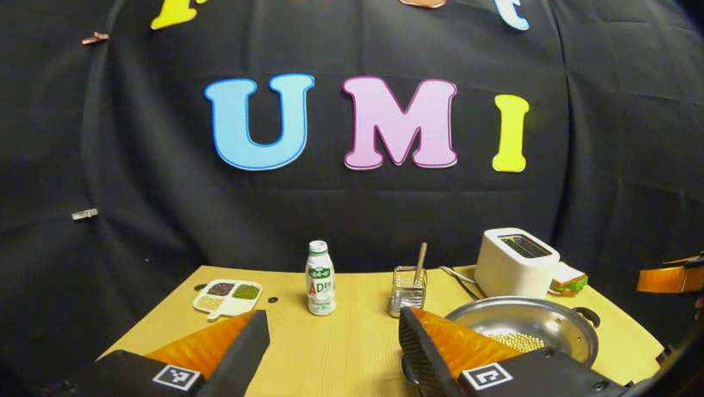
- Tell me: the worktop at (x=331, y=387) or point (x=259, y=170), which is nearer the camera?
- Going with the worktop at (x=331, y=387).
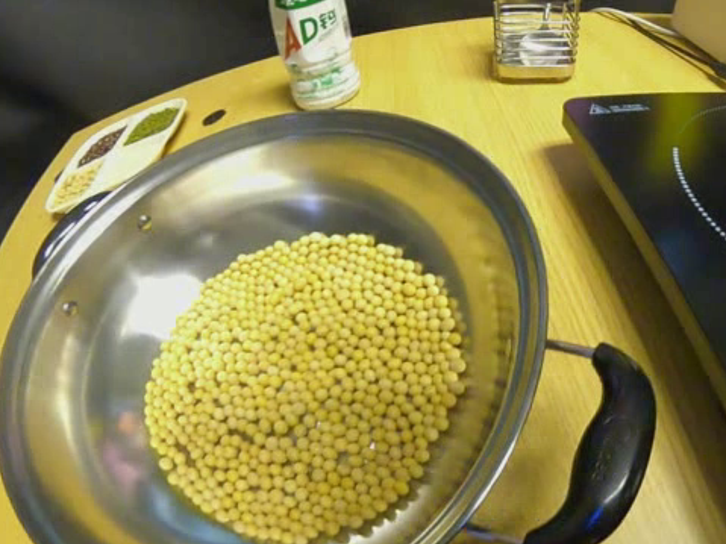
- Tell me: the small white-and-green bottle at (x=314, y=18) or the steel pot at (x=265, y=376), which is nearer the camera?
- Going with the steel pot.
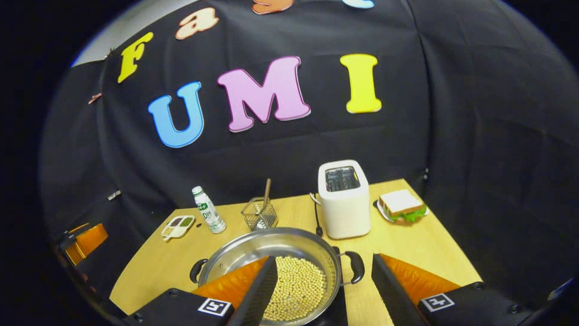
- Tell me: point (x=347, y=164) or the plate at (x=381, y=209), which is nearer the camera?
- Going with the plate at (x=381, y=209).
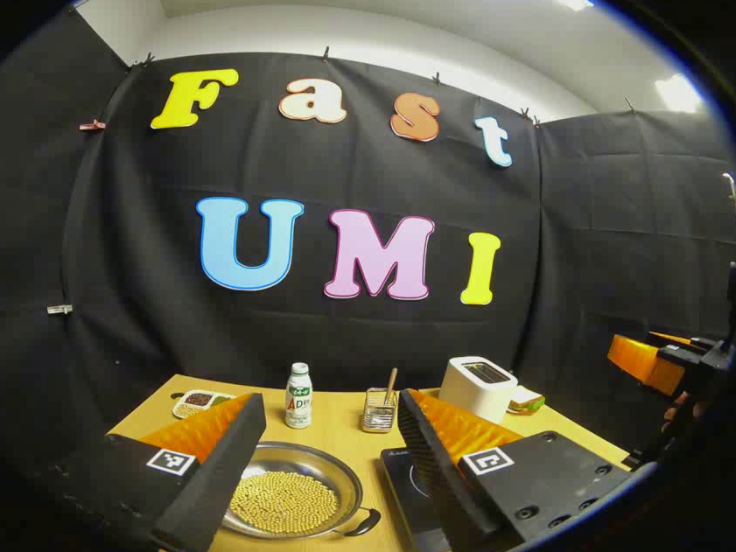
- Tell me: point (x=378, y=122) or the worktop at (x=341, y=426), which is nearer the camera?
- Going with the worktop at (x=341, y=426).
